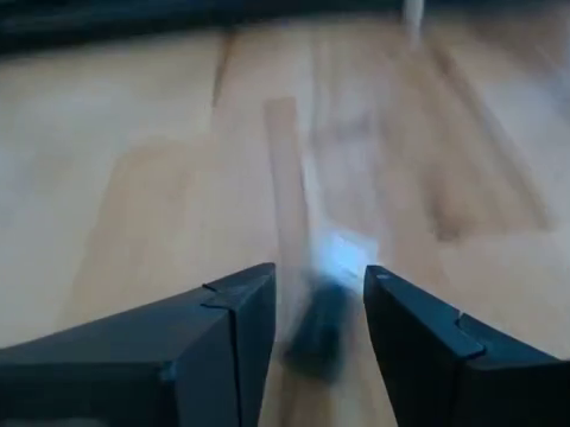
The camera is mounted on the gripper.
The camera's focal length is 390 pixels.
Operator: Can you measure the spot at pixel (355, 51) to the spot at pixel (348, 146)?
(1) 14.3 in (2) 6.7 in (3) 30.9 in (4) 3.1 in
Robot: (4)
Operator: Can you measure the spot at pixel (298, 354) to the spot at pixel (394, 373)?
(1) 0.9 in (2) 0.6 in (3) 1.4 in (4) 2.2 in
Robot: (3)
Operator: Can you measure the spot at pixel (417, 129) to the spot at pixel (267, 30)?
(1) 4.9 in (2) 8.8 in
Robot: (1)
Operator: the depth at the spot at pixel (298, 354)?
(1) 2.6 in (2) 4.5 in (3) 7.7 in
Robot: (2)
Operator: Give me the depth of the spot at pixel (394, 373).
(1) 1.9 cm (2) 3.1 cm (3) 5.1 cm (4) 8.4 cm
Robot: (4)
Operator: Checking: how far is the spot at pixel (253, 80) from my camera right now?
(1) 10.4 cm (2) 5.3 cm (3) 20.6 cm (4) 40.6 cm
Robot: (3)
